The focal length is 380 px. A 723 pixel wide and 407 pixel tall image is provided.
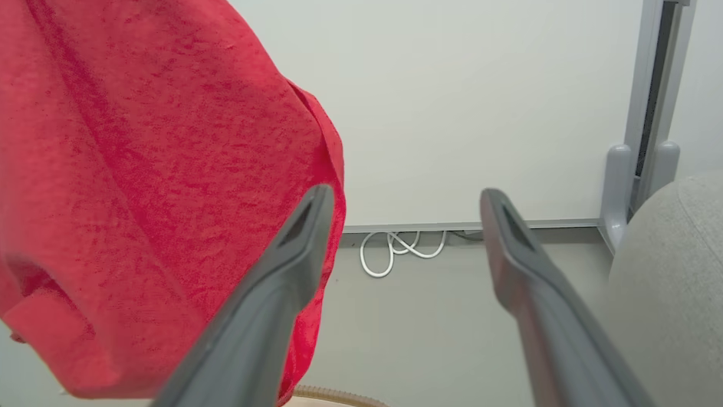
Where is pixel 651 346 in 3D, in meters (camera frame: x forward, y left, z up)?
(0.315, -0.264, -0.133)

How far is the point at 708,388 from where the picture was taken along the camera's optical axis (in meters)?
0.23

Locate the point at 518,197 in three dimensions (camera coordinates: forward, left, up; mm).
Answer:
(709, -309, 11)

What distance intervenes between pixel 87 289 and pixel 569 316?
169 millimetres

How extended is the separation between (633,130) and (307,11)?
0.59 metres

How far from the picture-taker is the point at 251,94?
183mm

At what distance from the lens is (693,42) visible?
0.49 meters

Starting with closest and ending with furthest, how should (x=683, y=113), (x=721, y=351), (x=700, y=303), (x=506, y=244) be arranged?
(x=506, y=244) < (x=721, y=351) < (x=700, y=303) < (x=683, y=113)

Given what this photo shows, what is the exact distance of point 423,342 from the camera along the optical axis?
2.156ft

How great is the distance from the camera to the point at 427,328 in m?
0.68

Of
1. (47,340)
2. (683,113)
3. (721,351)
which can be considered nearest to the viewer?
(47,340)

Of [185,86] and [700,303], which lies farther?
[700,303]

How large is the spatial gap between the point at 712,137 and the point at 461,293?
0.53 metres

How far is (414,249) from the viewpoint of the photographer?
86.0cm

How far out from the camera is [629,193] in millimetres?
651

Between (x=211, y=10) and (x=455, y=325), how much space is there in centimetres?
63.1

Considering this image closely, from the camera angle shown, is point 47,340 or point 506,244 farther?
point 47,340

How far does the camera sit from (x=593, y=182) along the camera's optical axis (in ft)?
2.15

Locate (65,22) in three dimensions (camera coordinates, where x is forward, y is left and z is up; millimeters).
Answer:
(160, 122, 75)

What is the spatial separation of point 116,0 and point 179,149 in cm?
6.8

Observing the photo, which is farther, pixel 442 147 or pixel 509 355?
pixel 442 147

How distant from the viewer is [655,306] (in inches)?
12.27

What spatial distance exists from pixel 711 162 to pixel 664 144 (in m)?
0.10
